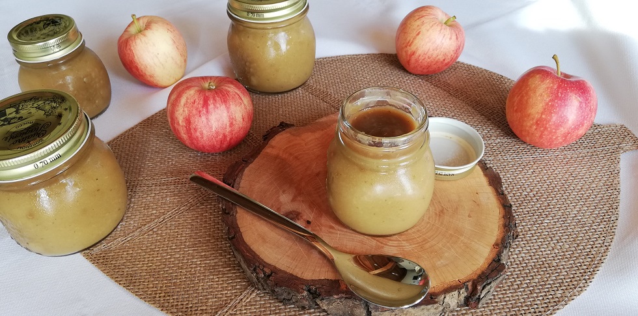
Could you estimate how far the glass jar of apple compote seen at 381,162 is from the camera (millimeters)? Answer: 427 millimeters.
Let me know the depth of the red and yellow apple seen at 550,107. Answer in millimeters. Answer: 559 millimeters.
Depth comparison between the gold metal lid seen at 44,38 and the point at 30,237: which is farther? Answer: The gold metal lid seen at 44,38.
Say the depth of the wooden tree slice. Answer in millimeters. Answer: 435 millimeters.
distance from camera to the spoon handle (millimeters)? Answer: 472 millimeters.
Measure how far the wooden tree slice seen at 313,279 and the red and yellow apple seen at 550,107 are from each other. Answer in millimeters. Answer: 261 millimeters.
